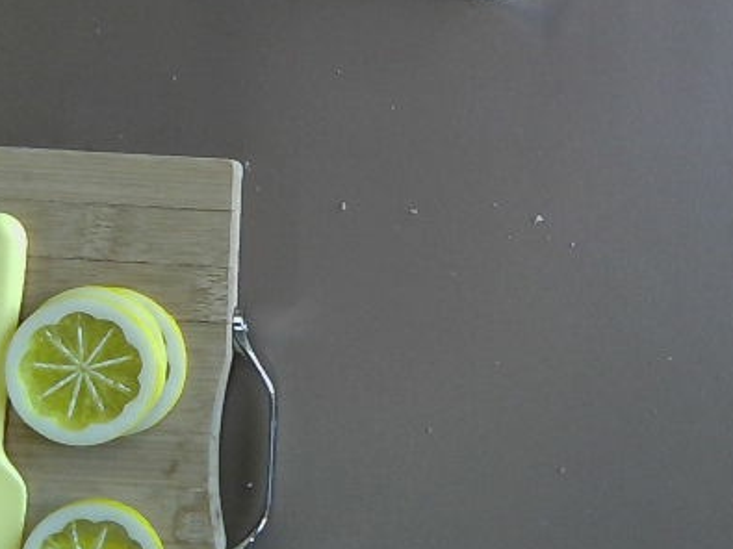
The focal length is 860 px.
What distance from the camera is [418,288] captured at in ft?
1.173

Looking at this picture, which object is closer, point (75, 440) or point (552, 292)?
point (75, 440)

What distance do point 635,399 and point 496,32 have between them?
164 millimetres

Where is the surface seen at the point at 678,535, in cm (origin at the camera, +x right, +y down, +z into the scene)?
(13.2, 11.0, 36.8)

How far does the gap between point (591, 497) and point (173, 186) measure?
21.6 centimetres

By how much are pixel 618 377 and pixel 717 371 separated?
0.136 feet

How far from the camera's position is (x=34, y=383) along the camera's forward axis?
333 millimetres

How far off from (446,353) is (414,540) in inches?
3.18

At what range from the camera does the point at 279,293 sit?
0.358 meters

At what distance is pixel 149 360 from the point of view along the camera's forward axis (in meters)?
0.330

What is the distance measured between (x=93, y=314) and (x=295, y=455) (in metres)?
0.102

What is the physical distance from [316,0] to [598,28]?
0.381 feet

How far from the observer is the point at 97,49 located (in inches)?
13.68

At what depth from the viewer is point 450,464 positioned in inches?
14.38

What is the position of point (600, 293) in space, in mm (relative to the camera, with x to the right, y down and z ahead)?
(98, 8, 358)

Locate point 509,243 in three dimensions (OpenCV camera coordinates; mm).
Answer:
(59, -13, 356)

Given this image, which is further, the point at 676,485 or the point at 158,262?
the point at 676,485

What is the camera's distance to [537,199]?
0.354 m

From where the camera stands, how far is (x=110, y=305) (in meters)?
0.328

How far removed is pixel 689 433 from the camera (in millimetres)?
364
